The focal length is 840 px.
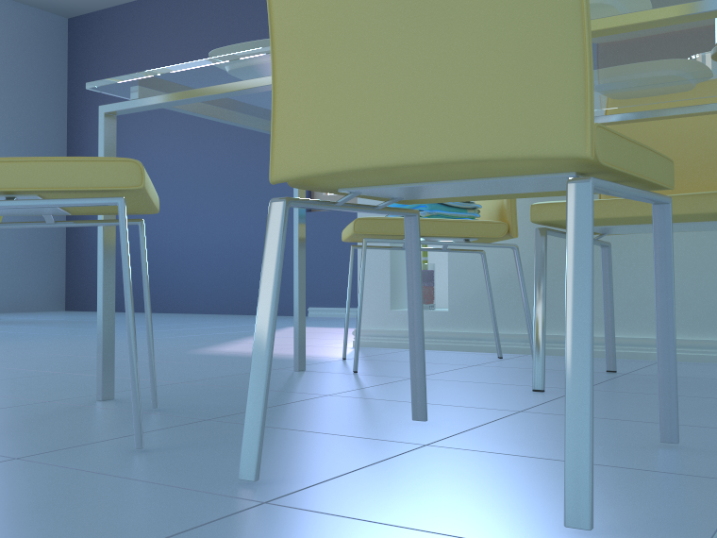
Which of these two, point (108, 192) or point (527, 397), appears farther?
point (527, 397)

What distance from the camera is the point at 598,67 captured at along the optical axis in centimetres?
142

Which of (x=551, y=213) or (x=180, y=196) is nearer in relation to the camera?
(x=551, y=213)

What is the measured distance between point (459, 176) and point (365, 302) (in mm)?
2009

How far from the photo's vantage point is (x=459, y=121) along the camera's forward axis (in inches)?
32.3

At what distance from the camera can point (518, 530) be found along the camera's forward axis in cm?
74

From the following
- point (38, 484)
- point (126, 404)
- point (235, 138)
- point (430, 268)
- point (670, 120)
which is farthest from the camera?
point (235, 138)

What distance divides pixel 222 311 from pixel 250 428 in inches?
207

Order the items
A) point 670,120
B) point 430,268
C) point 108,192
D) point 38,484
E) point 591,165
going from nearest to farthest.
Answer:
point 591,165
point 38,484
point 108,192
point 670,120
point 430,268

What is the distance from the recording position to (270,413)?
1396mm

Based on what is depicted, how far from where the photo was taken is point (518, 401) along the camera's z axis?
155 centimetres

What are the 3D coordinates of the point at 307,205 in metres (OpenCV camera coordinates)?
(-0.06, -0.07, 0.98)

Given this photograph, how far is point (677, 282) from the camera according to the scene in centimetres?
238

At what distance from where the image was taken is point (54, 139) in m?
6.90

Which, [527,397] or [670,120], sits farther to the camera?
[670,120]

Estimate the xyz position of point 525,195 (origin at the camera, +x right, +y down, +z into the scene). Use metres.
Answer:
(0.23, -0.10, 1.17)

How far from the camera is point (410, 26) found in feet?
2.76

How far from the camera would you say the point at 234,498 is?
0.84 m

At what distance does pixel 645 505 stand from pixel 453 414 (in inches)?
22.7

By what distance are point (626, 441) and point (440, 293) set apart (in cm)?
199

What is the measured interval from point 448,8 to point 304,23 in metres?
0.17

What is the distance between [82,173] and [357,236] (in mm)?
1142

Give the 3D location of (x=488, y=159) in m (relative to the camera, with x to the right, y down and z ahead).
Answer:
(0.12, -0.10, 0.81)
